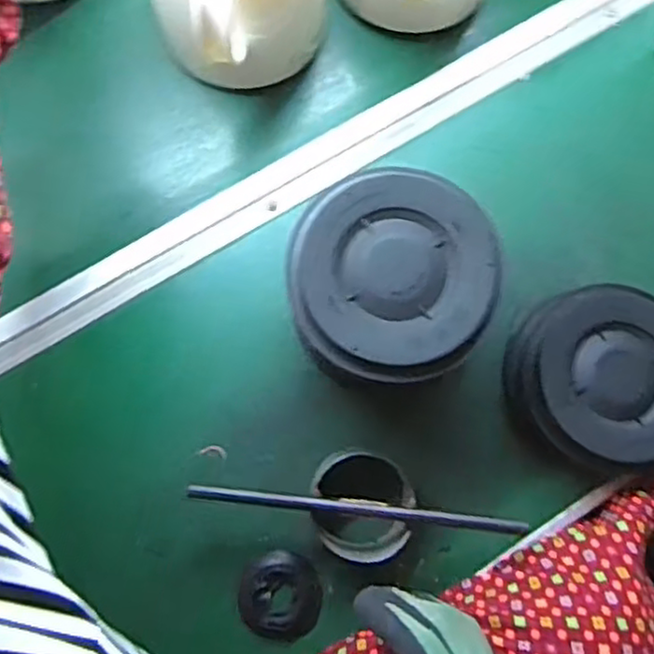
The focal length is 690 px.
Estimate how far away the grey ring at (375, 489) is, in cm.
51.5
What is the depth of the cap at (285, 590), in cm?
53.2
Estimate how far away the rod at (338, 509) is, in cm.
48.7
